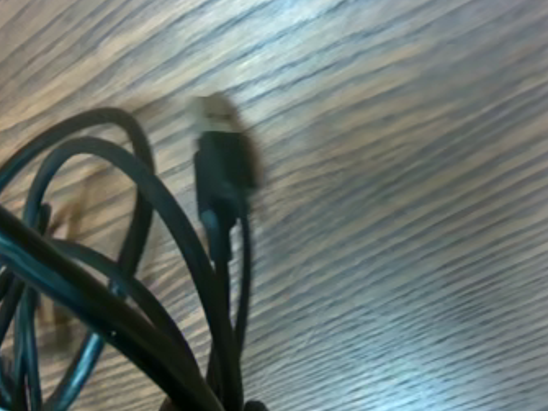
### Checking: how far is the surface at (x=393, y=298) from my camera right now? Answer in a sentence.
The camera is separated from the surface at (x=393, y=298) by 172 millimetres.

### Tell me the distance from the viewpoint to the surface at (x=375, y=189). Answer in a sentence.
Seen from the camera, the surface at (x=375, y=189) lies at a depth of 164 millimetres.

### What's the range from the camera to the surface at (x=218, y=272)? Answer in a sentence.
From the viewpoint of this photo, the surface at (x=218, y=272) is 173 millimetres away.

### Distance, the surface at (x=393, y=298) to the surface at (x=383, y=172)? Answer in a sentence.
As the crow flies, the surface at (x=393, y=298) to the surface at (x=383, y=172) is 41 millimetres.

